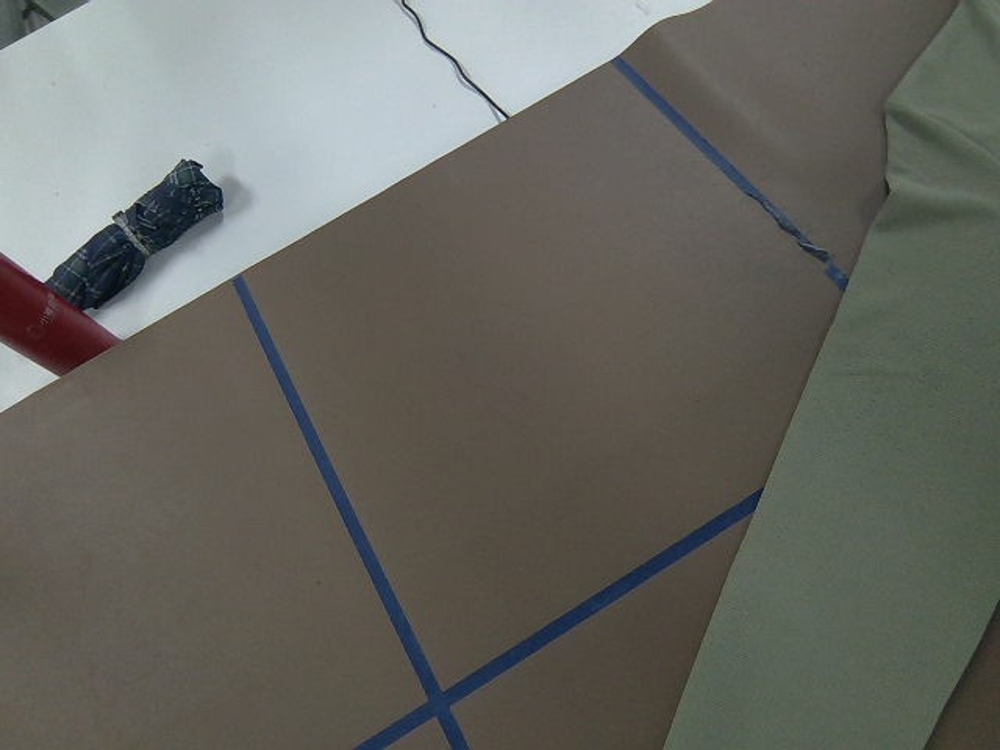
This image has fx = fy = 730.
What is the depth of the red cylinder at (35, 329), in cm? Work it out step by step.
Real size ≈ 6.1 cm
Endpoints: (19, 352), (60, 296)
Size in pixels = sqrt((60 - 19)^2 + (352 - 296)^2) = 69 px
Distance from the camera = focal length * real size / size in pixels = 730 * 6.1 / 69 = 64.5 cm
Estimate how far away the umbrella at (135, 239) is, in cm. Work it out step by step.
Real size ≈ 5.5 cm
Endpoints: (115, 214), (149, 255)
Size in pixels = sqrt((149 - 115)^2 + (255 - 214)^2) = 53 px
Distance from the camera = focal length * real size / size in pixels = 730 * 5.5 / 53 = 75.8 cm
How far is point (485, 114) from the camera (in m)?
0.813
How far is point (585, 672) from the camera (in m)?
0.460
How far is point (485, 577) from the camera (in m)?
0.495
